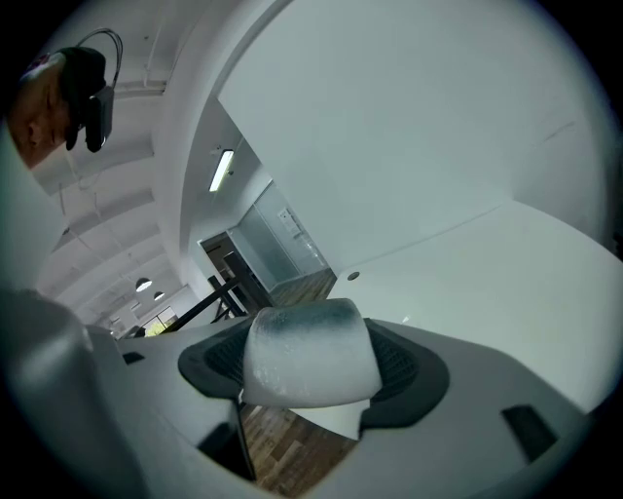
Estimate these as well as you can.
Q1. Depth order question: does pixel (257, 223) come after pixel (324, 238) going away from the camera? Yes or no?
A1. Yes.

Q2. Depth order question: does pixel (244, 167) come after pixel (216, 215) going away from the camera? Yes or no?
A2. No.

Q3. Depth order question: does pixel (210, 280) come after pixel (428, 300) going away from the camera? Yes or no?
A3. Yes.

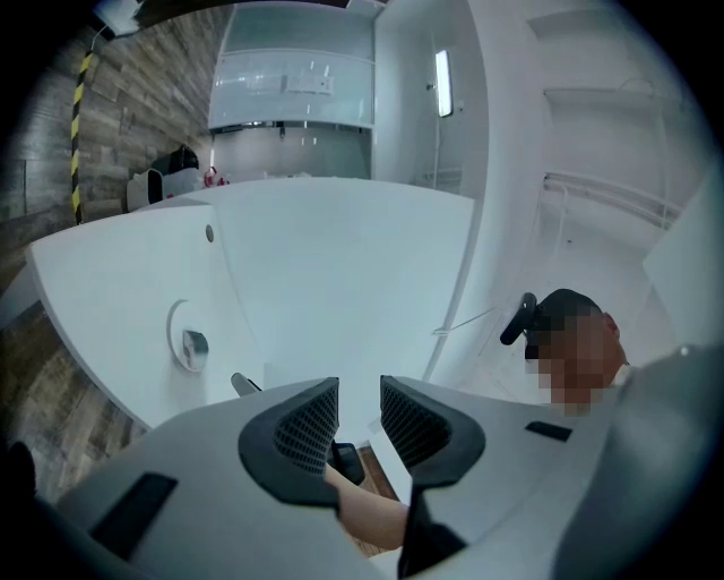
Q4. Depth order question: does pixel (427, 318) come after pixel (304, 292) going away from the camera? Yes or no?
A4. Yes.

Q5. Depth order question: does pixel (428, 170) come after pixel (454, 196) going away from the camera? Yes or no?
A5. Yes.

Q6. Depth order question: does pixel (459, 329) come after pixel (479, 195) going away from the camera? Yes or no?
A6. Yes.

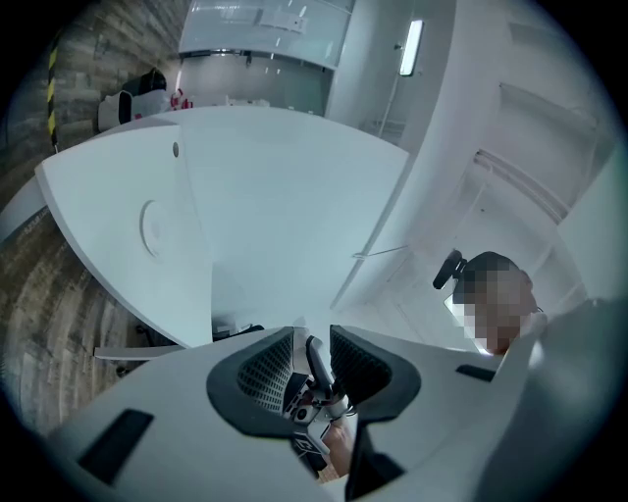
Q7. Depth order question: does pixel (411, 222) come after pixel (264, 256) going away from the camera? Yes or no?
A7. Yes.

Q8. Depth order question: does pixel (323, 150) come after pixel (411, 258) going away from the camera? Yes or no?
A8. No.

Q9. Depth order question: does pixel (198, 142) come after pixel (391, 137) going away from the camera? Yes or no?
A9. No.

